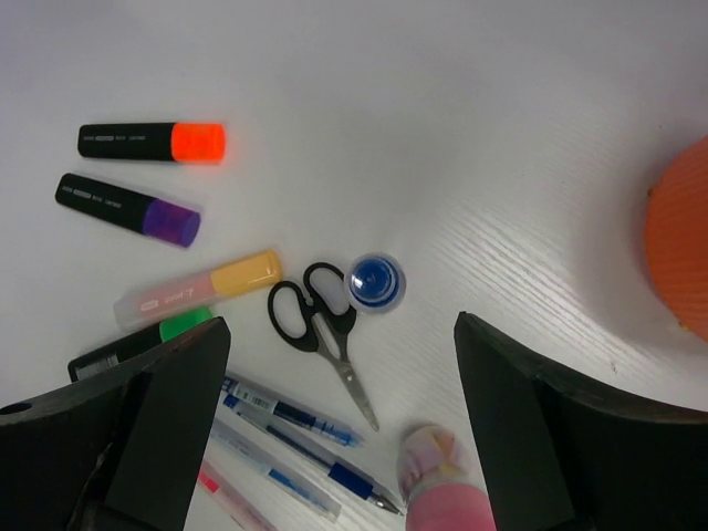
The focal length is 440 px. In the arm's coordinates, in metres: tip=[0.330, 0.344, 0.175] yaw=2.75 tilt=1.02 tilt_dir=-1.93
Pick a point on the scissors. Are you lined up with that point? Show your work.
Scissors: at (340, 325)
Where the gripper would land if lowered vertically: (362, 329)
Error right in the picture ≈ -0.015 m
Error up in the picture ≈ 0.002 m
Picture right, in the arm's axes = (cos(yaw), sin(yaw)) = (cos(2.75), sin(2.75)) = (-0.924, 0.382)
Picture up, in the arm's axes = (-sin(yaw), cos(yaw)) = (-0.382, -0.924)
Move = error right × picture right + error up × picture up = -0.015 × (-0.924, 0.382) + 0.002 × (-0.382, -0.924) = (0.013, -0.008) m
New position = tip + move = (0.330, 0.344) + (0.013, -0.008) = (0.343, 0.336) m
Distance to move = √(0.013² + (-0.008)²) = 0.015 m
Lined up (within 0.02 m)? 0.015 < 0.02, so yes
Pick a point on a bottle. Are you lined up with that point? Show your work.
Bottle: at (440, 497)
Where the gripper would land if lowered vertically: (362, 329)
Error right in the picture ≈ 0.037 m
Error up in the picture ≈ -0.072 m
Picture right, in the arm's axes = (cos(yaw), sin(yaw)) = (cos(2.75), sin(2.75)) = (-0.924, 0.382)
Picture up, in the arm's axes = (-sin(yaw), cos(yaw)) = (-0.382, -0.924)
Move = error right × picture right + error up × picture up = 0.037 × (-0.924, 0.382) + (-0.072) × (-0.382, -0.924) = (-0.007, 0.081) m
New position = tip + move = (0.330, 0.344) + (-0.007, 0.081) = (0.323, 0.425) m
Distance to move = √((-0.007)² + 0.081²) = 0.081 m
Lined up (within 0.02 m)? 0.081 ≥ 0.02, so no
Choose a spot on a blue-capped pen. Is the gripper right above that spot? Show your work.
Blue-capped pen: at (257, 397)
Where the gripper would land if lowered vertically: (362, 329)
Error right in the picture ≈ -0.070 m
Error up in the picture ≈ -0.044 m
Picture right, in the arm's axes = (cos(yaw), sin(yaw)) = (cos(2.75), sin(2.75)) = (-0.924, 0.382)
Picture up, in the arm's axes = (-sin(yaw), cos(yaw)) = (-0.382, -0.924)
Move = error right × picture right + error up × picture up = -0.070 × (-0.924, 0.382) + (-0.044) × (-0.382, -0.924) = (0.081, 0.014) m
New position = tip + move = (0.330, 0.344) + (0.081, 0.014) = (0.411, 0.358) m
Distance to move = √(0.081² + 0.014²) = 0.082 m
Lined up (within 0.02 m)? 0.082 ≥ 0.02, so no
